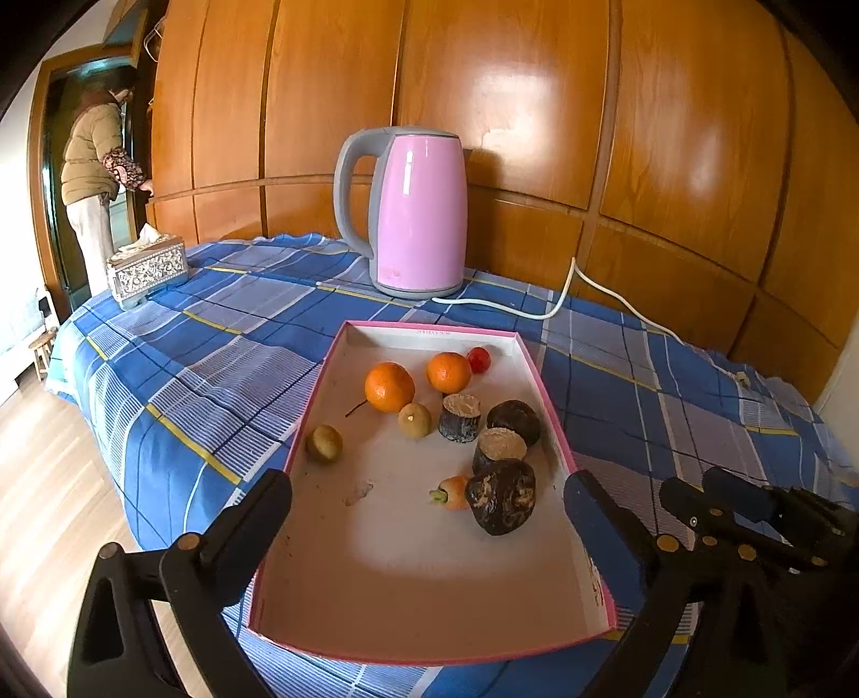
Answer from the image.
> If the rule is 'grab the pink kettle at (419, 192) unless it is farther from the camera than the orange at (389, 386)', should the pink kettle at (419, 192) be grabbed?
no
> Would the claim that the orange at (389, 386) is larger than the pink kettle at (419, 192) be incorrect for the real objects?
yes
